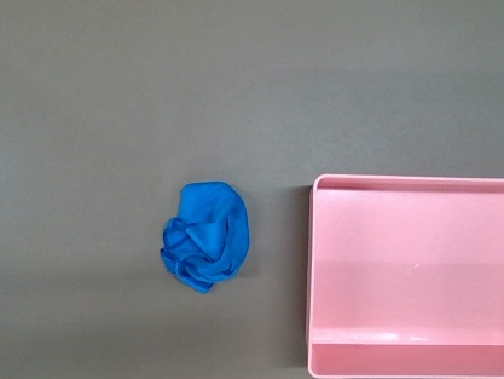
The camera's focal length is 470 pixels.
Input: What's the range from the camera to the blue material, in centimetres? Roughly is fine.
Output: 61 centimetres
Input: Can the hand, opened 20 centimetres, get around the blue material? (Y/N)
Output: Y
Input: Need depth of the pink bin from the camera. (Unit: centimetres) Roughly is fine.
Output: 65 centimetres
